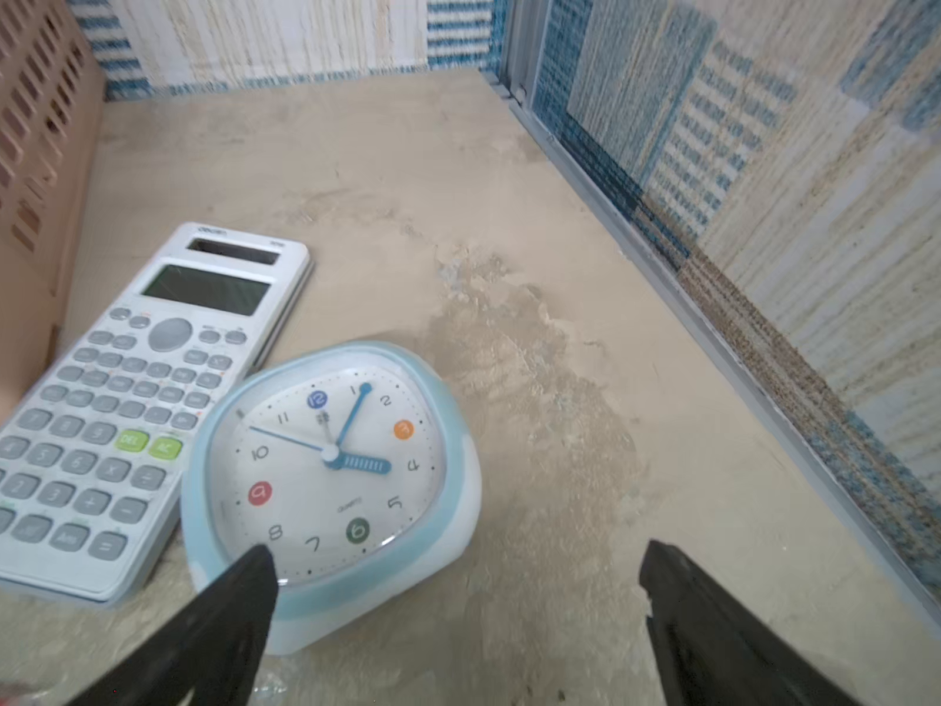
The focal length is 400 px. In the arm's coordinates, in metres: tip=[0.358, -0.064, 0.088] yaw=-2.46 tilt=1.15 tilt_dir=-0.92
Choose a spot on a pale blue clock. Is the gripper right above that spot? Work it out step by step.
Pale blue clock: pixel (334, 465)
Spot straight below the gripper: (449, 620)
Offset right in the picture ≈ -0.045 m
Offset up in the picture ≈ 0.040 m
Picture right, in the arm's axes = (cos(yaw), sin(yaw)) = (cos(-2.46), sin(-2.46)) = (-0.777, -0.630)
Picture up, in the arm's axes = (-sin(yaw), cos(yaw)) = (0.630, -0.777)
Move = offset right × picture right + offset up × picture up = -0.045 × (-0.777, -0.630) + 0.040 × (0.630, -0.777) = (0.060, -0.003) m
Target = tip + move = (0.358, -0.064) + (0.060, -0.003) = (0.418, -0.067) m
Distance to move = √(0.060² + (-0.003)²) = 0.060 m
Lined up (within 0.02 m)? 0.060 ≥ 0.02, so no
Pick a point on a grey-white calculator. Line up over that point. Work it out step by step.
Grey-white calculator: pixel (107, 415)
Spot straight below the gripper: (449, 620)
Offset right in the picture ≈ -0.146 m
Offset up in the picture ≈ 0.062 m
Picture right, in the arm's axes = (cos(yaw), sin(yaw)) = (cos(-2.46), sin(-2.46)) = (-0.777, -0.630)
Picture up, in the arm's axes = (-sin(yaw), cos(yaw)) = (0.630, -0.777)
Move = offset right × picture right + offset up × picture up = -0.146 × (-0.777, -0.630) + 0.062 × (0.630, -0.777) = (0.153, 0.044) m
Target = tip + move = (0.358, -0.064) + (0.153, 0.044) = (0.511, -0.020) m
Distance to move = √(0.153² + 0.044²) = 0.159 m
Lined up to begin with (within 0.02 m)? 0.159 ≥ 0.02, so no
